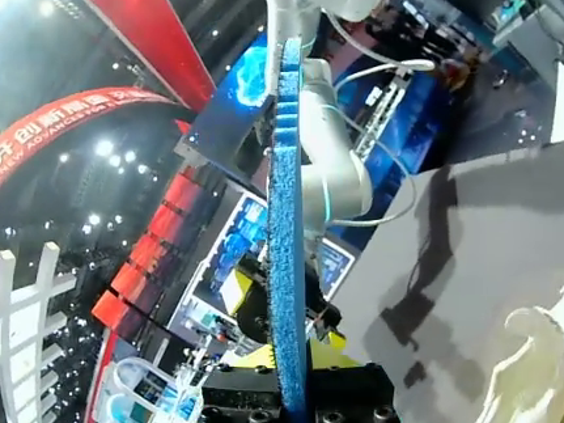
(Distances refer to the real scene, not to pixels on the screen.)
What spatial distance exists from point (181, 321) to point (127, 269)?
172.0 cm

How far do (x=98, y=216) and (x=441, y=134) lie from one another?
5.902m

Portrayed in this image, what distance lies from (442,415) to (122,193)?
601.4 cm

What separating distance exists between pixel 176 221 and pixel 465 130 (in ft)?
17.960

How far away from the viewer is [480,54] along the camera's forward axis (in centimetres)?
234.1

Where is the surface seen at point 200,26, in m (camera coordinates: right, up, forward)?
(-1.612, 3.511, 4.249)

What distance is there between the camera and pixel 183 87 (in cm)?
451.9

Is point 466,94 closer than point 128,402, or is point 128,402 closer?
point 466,94

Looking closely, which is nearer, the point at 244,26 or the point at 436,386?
the point at 436,386

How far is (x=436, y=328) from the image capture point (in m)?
0.382

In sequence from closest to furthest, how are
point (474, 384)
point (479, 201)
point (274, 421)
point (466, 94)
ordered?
point (274, 421) → point (474, 384) → point (479, 201) → point (466, 94)

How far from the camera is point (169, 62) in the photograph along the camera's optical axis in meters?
3.808

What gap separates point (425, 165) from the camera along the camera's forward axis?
95.10 inches

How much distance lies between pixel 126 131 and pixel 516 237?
17.483 feet

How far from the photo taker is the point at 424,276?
50.7 cm

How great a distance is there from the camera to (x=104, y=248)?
17.188 feet

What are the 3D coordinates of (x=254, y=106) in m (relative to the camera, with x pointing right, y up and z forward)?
(-0.280, 1.014, 2.549)

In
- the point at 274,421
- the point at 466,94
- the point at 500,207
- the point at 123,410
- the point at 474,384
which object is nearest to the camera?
the point at 274,421

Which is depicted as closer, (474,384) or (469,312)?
(474,384)

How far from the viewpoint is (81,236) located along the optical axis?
4.505 m

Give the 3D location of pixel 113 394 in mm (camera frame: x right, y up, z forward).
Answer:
(-3352, -3300, 3667)

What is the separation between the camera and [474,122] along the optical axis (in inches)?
79.98

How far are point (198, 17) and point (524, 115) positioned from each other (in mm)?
5117
